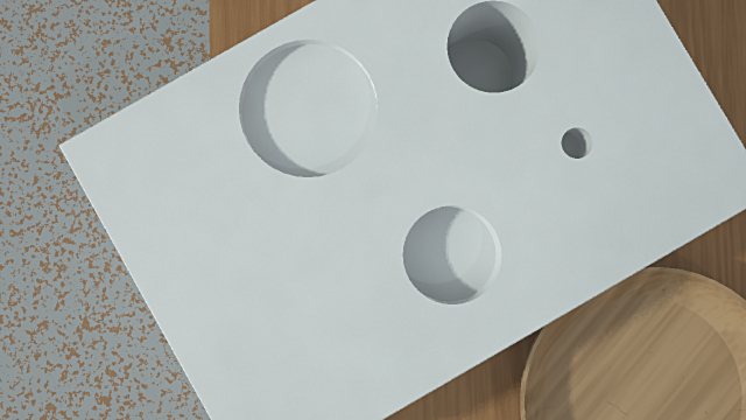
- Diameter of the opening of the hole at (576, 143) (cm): 1.1
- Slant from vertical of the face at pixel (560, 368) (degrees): 90
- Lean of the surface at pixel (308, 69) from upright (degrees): 90
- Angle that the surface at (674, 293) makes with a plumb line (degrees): 58
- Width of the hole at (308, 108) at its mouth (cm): 5.0
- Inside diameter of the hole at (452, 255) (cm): 3.5
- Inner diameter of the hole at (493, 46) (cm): 3.4
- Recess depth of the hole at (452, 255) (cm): 1.1
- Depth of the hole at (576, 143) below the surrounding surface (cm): 1.3
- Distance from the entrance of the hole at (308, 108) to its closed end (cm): 0.5
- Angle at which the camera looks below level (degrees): 88
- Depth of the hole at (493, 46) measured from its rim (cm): 4.5
